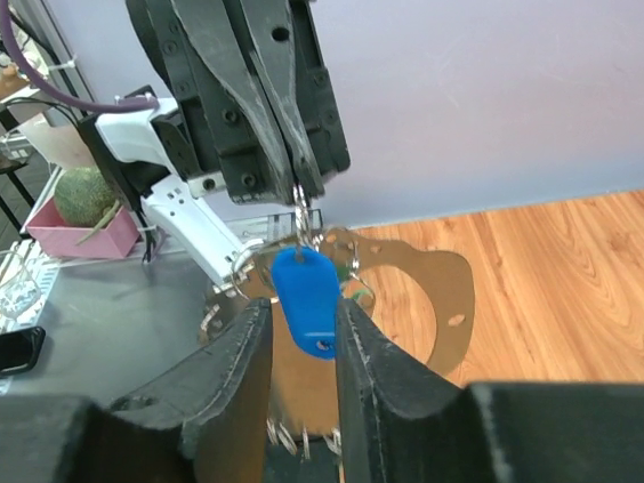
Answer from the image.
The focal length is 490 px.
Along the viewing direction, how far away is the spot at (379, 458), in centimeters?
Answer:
Close to 6.5 cm.
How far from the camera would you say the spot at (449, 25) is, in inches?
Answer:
I'd say 25.7 in.
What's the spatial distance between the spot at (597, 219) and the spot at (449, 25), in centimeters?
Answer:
Straight line: 37.1 cm.
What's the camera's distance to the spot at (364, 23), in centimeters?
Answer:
It's 64.4 cm away.
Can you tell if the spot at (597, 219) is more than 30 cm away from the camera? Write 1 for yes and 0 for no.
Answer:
1
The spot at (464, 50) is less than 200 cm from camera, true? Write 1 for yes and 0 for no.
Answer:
1
